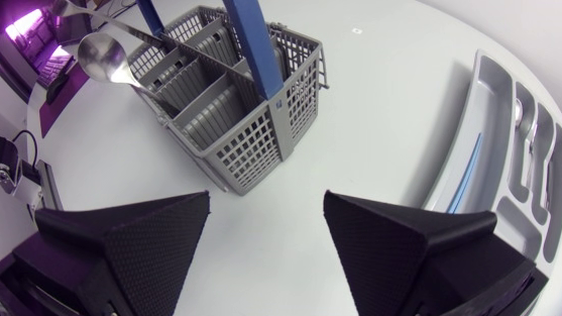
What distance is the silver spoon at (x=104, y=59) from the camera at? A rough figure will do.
Looks like 0.14 metres.
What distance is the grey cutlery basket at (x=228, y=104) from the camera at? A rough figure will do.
Looks like 0.22 metres.
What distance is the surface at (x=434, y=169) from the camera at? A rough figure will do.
Looks like 0.24 metres.
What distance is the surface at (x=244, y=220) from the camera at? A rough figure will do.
Looks like 0.25 metres.
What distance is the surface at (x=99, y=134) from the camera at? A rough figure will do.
Looks like 0.34 metres.
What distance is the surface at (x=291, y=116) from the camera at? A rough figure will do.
Looks like 0.21 metres.
